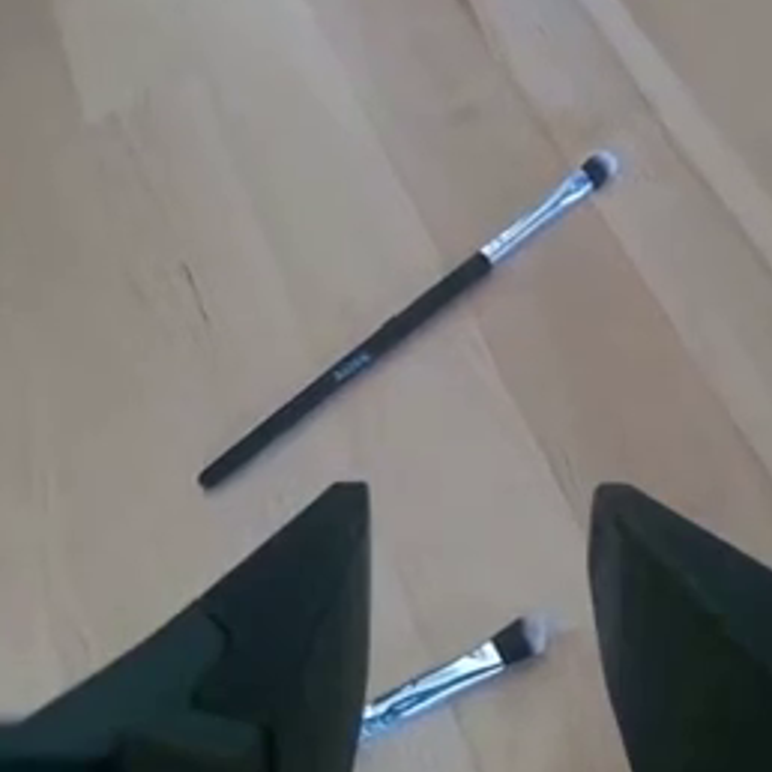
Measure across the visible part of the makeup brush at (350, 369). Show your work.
Real span ≈ 15.9 cm
Edges: (203, 488), (616, 156)
Span in pixels = √((616 − 203)² + (488 − 156)²) = 530 px
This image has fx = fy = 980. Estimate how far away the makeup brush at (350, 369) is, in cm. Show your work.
Depth = focal length × real span / span in pixels = 980 × 15.9 / 530 = 29.4 cm
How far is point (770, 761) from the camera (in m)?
0.07
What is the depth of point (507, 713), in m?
0.23
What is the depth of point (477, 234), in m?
0.30
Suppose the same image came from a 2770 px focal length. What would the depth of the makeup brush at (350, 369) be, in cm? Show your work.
Depth = focal length × real span / span in pixels = 2770 × 15.9 / 530 = 83.1 cm
